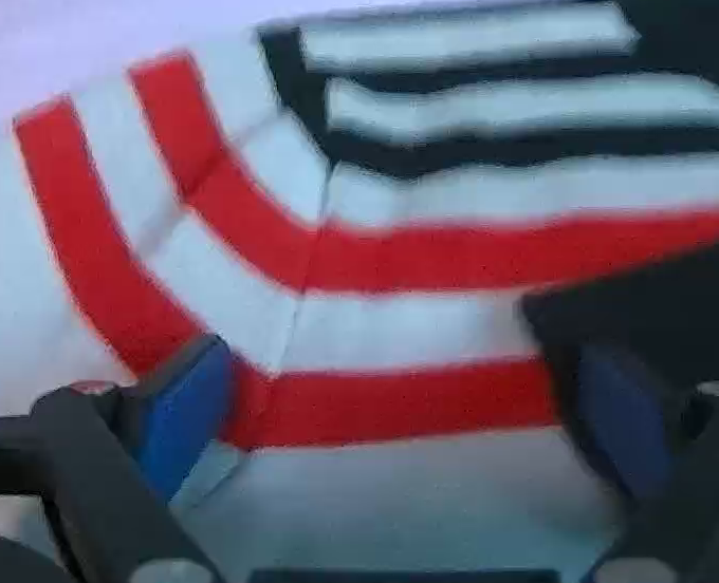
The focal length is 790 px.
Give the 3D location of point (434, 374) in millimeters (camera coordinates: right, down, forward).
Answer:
(15, 17, 158)

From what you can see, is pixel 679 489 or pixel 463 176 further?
pixel 463 176

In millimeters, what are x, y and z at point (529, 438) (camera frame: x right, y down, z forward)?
(32, 29, 146)

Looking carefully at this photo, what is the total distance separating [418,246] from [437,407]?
0.044m

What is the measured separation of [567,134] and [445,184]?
4.0 centimetres

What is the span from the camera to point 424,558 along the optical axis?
0.132m

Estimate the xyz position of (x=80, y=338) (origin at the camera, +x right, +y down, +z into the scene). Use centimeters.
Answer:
(-6.2, 1.2, 16.8)

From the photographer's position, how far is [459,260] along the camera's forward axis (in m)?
0.178

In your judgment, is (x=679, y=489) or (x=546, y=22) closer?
(x=679, y=489)

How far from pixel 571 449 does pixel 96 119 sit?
0.526ft

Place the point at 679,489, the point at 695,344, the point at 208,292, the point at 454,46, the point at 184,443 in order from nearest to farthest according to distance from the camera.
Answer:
the point at 679,489 < the point at 184,443 < the point at 695,344 < the point at 208,292 < the point at 454,46

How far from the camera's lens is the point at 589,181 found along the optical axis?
0.193 meters

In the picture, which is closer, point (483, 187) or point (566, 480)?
point (566, 480)

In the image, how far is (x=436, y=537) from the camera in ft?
0.442

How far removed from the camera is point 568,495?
137 mm

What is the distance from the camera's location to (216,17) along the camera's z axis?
264 mm

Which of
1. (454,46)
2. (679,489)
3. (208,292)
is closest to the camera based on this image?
(679,489)

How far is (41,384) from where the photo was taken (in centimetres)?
15.9

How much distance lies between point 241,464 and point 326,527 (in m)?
0.021

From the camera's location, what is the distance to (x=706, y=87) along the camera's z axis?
21.8cm

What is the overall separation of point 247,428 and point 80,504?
0.074m

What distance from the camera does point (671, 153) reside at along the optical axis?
19.9cm

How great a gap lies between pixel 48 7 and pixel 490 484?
0.253 meters
